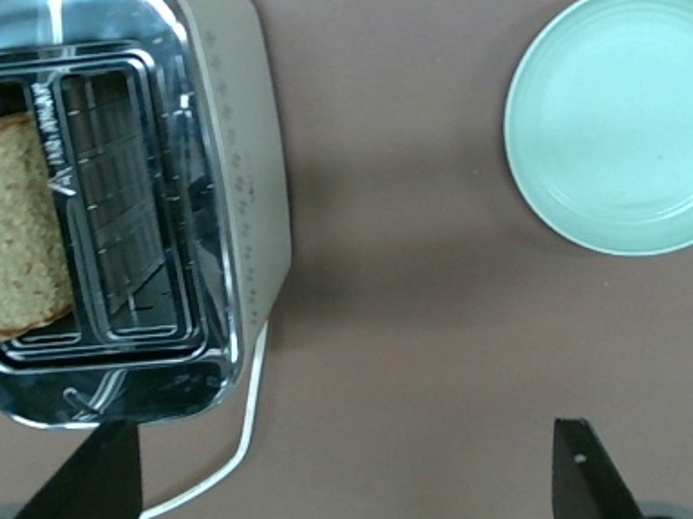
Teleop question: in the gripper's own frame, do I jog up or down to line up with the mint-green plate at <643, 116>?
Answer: up
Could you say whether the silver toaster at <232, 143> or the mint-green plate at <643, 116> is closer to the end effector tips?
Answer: silver toaster
